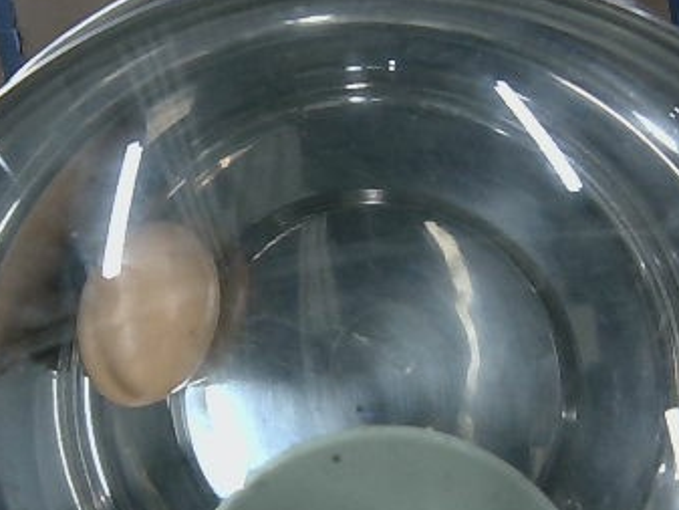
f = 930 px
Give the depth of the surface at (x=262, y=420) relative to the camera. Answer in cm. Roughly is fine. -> ~30 cm
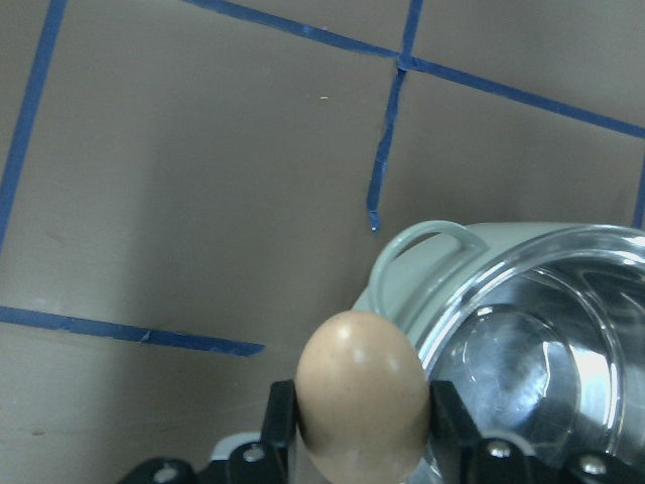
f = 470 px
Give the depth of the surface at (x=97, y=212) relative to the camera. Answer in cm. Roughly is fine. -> ~31 cm
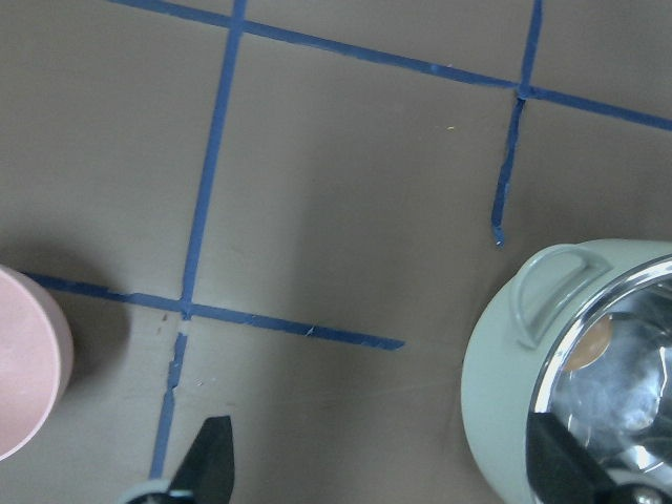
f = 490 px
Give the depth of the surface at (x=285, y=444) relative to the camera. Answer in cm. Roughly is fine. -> ~42 cm
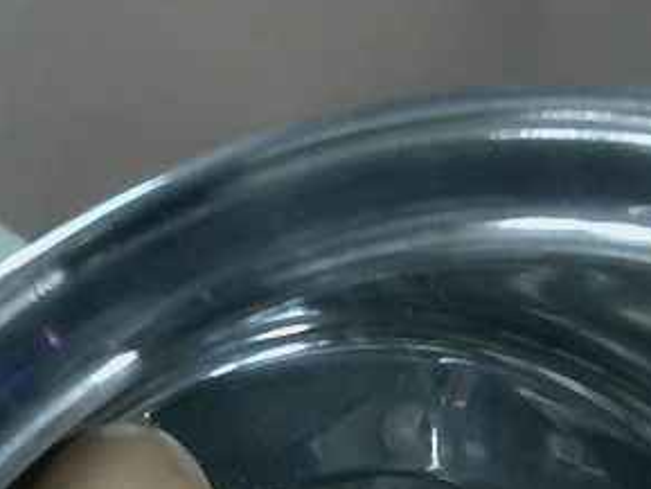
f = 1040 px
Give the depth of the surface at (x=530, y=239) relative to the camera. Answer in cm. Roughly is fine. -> ~19 cm
